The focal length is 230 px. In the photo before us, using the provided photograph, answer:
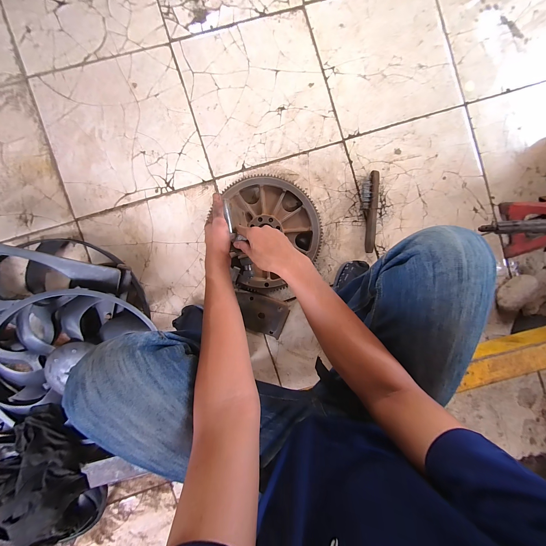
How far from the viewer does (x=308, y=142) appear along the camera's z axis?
68.5 centimetres

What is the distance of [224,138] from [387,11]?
2.002ft

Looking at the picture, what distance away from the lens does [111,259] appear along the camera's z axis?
0.65m

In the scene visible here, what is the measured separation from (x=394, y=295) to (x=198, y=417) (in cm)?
28.0

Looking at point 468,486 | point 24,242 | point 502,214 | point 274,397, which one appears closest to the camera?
point 468,486

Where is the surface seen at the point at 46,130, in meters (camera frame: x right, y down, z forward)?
(-0.632, -0.398, 0.644)

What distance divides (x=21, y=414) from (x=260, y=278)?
2.123 feet

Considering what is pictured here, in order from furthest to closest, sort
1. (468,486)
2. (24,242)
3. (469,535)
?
(24,242), (468,486), (469,535)

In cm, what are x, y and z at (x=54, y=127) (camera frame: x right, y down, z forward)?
(-60.9, -40.5, 64.4)

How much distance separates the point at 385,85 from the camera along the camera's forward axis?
686mm

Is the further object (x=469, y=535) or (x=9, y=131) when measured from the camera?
(x=9, y=131)

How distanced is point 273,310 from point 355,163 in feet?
1.66

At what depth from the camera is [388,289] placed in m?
0.32

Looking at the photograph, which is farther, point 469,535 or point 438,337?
point 438,337

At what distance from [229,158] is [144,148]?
0.784 feet

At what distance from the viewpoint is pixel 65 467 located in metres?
0.55

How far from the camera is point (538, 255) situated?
2.431 ft

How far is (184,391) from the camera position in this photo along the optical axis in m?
0.27

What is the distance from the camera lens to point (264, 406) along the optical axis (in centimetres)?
36.2

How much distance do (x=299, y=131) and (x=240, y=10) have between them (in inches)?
14.70

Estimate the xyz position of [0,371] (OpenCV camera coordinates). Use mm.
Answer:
(-614, 221, 522)

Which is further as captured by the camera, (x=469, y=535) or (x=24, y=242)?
(x=24, y=242)

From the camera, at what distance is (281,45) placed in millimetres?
670
